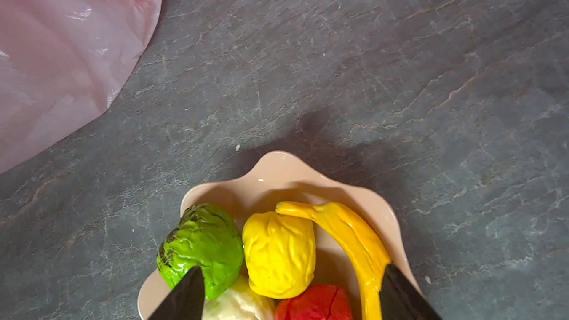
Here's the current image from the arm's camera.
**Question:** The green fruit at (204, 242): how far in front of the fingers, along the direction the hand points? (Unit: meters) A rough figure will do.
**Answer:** 0.10 m

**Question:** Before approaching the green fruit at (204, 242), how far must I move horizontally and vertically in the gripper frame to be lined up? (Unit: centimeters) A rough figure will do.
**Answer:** 6 cm to the left, then 9 cm down

